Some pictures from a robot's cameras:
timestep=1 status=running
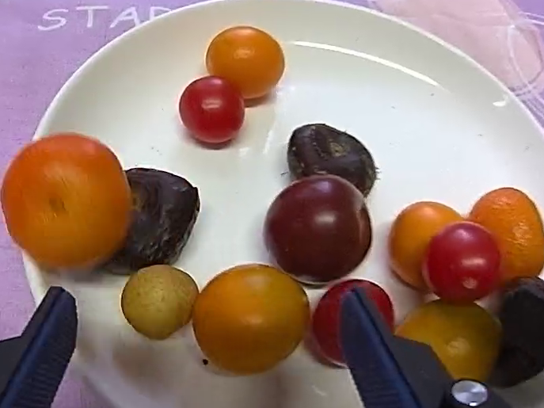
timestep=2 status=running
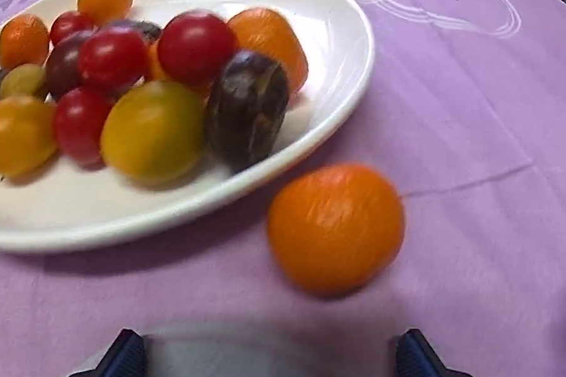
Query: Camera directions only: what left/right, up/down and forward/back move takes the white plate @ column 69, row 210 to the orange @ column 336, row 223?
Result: 10.1 centimetres to the right, 0.7 centimetres down, 3.4 centimetres back
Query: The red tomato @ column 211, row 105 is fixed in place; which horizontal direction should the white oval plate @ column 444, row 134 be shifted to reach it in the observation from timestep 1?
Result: left
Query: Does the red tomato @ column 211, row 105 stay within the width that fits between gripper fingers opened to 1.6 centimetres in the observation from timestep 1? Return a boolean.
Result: false
